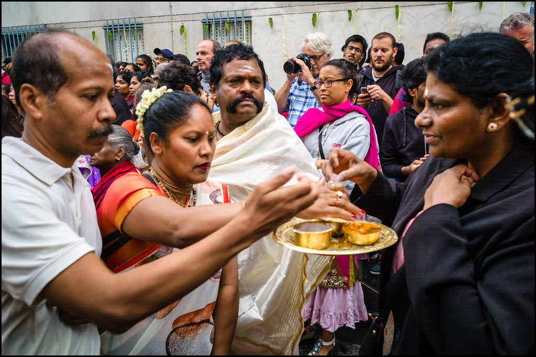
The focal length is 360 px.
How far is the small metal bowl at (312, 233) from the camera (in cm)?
147.9
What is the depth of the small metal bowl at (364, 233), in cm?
155.9
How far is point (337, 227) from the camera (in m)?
1.675
